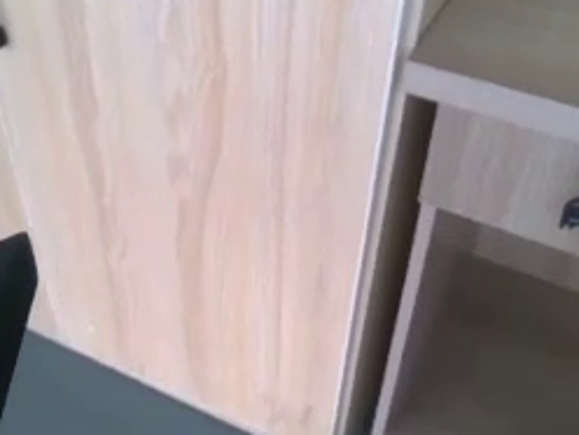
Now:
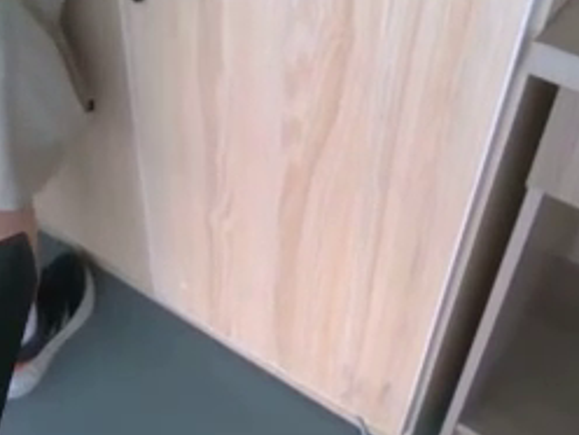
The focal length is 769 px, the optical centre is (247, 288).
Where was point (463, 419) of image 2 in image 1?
[389, 432]
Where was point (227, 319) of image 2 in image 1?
[140, 359]
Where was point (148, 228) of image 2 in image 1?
[45, 275]
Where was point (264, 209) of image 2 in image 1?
[162, 247]
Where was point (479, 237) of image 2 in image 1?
[380, 256]
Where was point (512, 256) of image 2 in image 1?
[415, 270]
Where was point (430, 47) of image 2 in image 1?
[305, 74]
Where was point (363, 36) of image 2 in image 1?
[236, 67]
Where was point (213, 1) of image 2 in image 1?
[78, 42]
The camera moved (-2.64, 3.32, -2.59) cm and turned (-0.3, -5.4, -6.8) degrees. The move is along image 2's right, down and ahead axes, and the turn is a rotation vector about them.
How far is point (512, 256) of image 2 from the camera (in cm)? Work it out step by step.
In image 1: (415, 270)
Lens distortion: small
With the camera's turn undone = (415, 270) rotated by (0.3, 5.4, 6.8) degrees = (494, 290)
Disparity in y = 290 − 256 = 34 px
Pixels from centre = 290 − 288 = 2 px
Depth = (focal length × move down − pixels from centre × move ahead) ÷ disparity = (769 × 3.32 − 2 × (-2.59)) ÷ 34 = (2553.08 − (-5.18)) ÷ 34 = 2558.26 ÷ 34 = 75.2 cm
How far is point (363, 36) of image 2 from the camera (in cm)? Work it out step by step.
In image 1: (236, 67)
Lens distortion: small
With the camera's turn undone = (236, 67) rotated by (0.3, 5.4, 6.8) degrees = (335, 66)
Disparity in y = 66 − 36 = 30 px
Pixels from centre = 66 − 288 = -222 px
Depth = (focal length × move down − pixels from centre × move ahead) ÷ disparity = (769 × 3.32 − (-222) × (-2.59)) ÷ 30 = (2553.08 − 574.98) ÷ 30 = 1978.1 ÷ 30 = 65.9 cm
